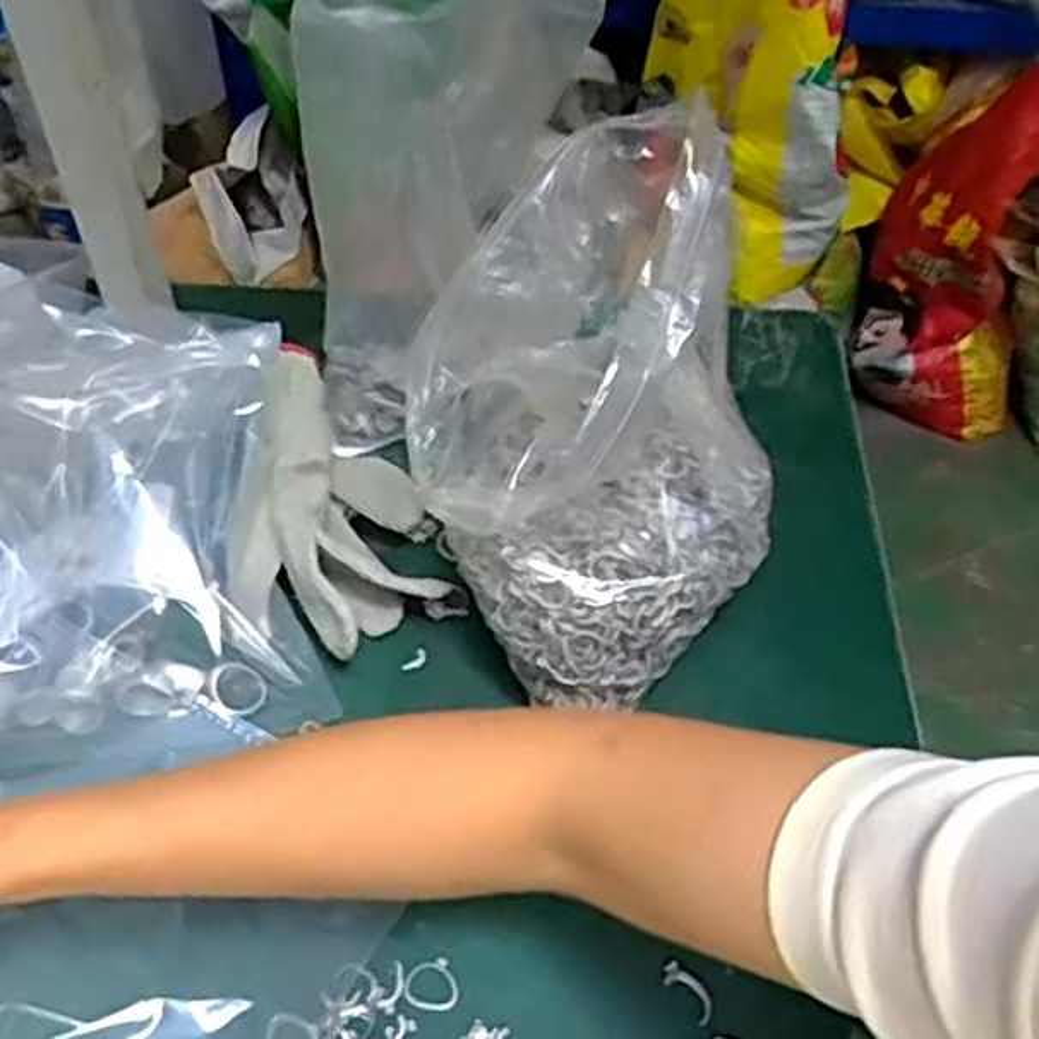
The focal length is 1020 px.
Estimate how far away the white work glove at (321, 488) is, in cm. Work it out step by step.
Opposite edges: (273, 361), (397, 628)
Physical span ≈ 15.7 cm
Apparent span = √((397 - 273)² + (628 - 361)²) = 294 px
Depth = focal length · physical span / apparent span = 1020 · 15.7 / 294 = 54.5 cm
